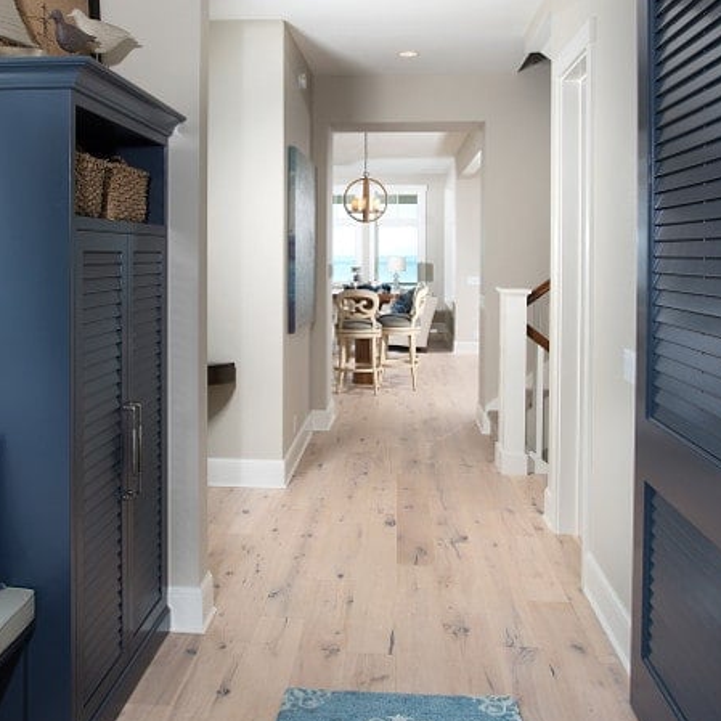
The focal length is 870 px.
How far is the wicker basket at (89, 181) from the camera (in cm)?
239.1
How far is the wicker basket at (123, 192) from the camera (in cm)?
263.7
